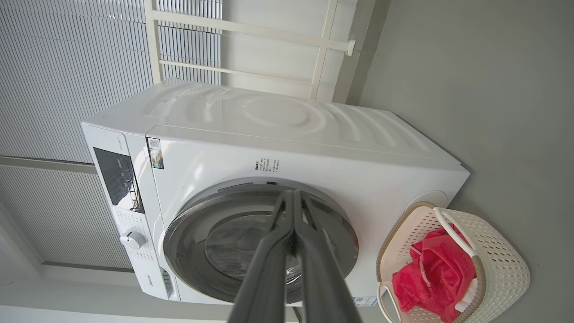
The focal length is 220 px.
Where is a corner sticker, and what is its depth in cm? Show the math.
Position in the image: (155, 153)
Endpoints: (152, 137), (157, 168)
Apparent size = sqrt((157 - 152)**2 + (168 - 137)**2) = 31 px
Actual size ~ 6.0 cm
Distance from the camera = focal length * actual size / apparent size = 220 * 6.0 / 31 = 42.6 cm
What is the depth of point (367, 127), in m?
0.589
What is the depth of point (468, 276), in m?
0.358
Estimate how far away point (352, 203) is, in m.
0.480
